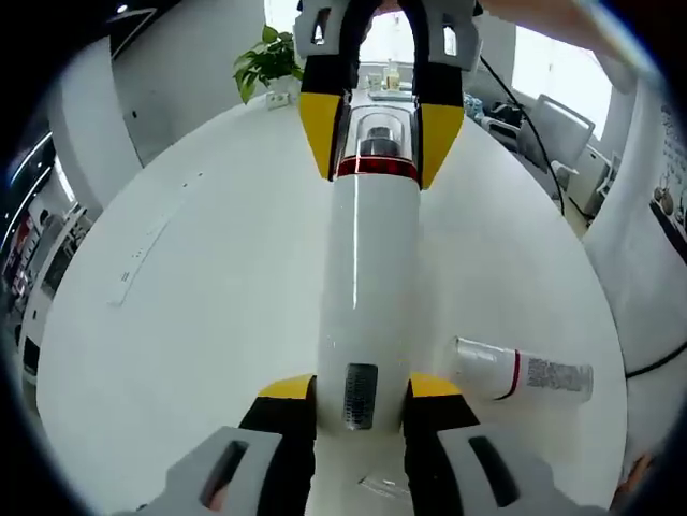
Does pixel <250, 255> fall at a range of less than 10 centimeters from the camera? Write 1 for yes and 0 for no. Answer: 0
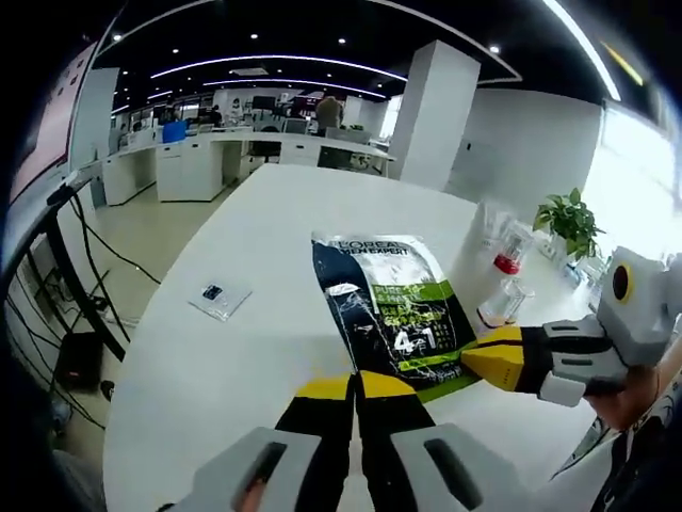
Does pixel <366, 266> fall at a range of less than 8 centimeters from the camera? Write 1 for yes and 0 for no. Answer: 0
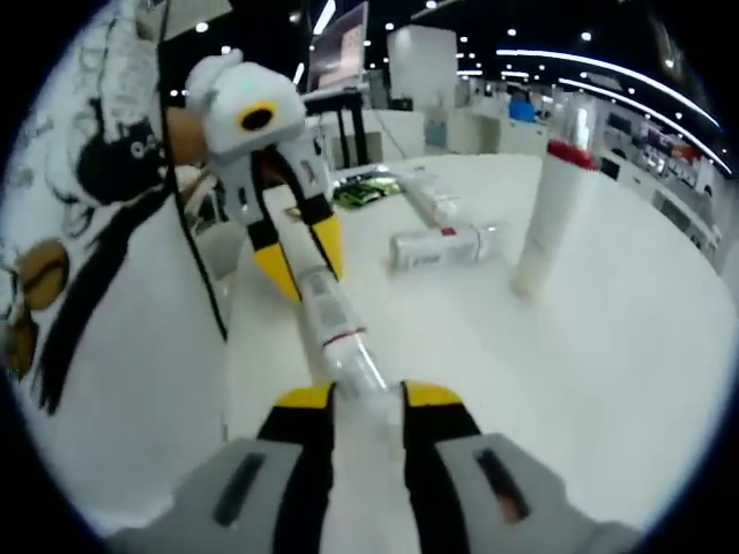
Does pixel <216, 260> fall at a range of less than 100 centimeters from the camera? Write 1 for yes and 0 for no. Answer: 1
